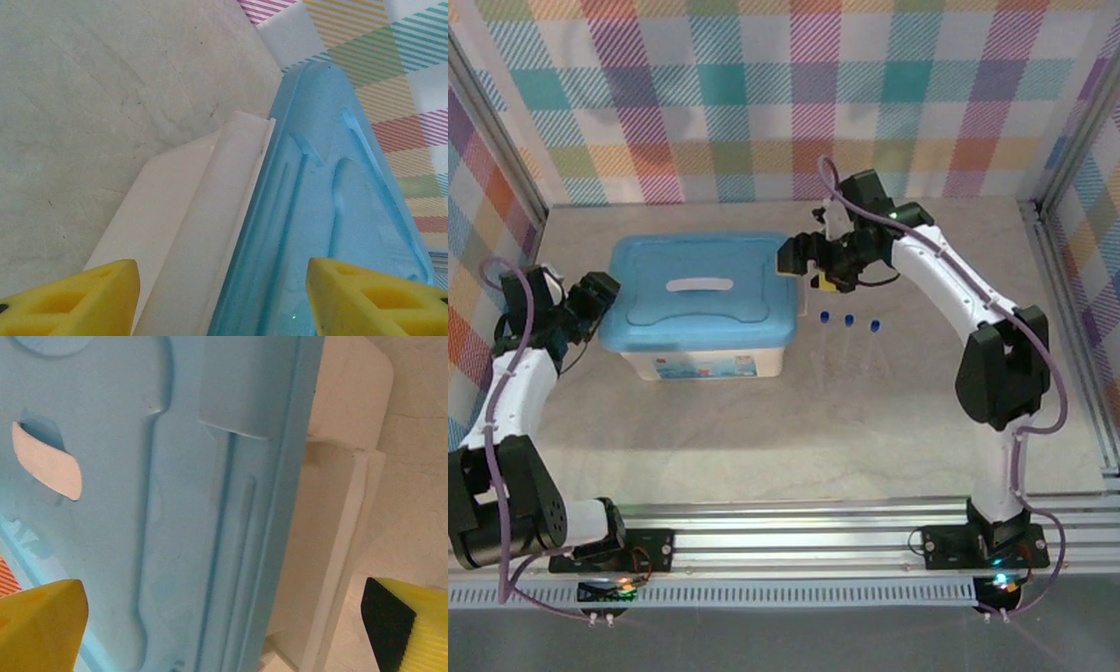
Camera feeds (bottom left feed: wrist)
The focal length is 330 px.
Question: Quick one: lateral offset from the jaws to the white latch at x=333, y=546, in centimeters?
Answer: Right by 3.6 cm

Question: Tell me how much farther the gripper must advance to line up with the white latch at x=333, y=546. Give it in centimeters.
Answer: 1.8 cm

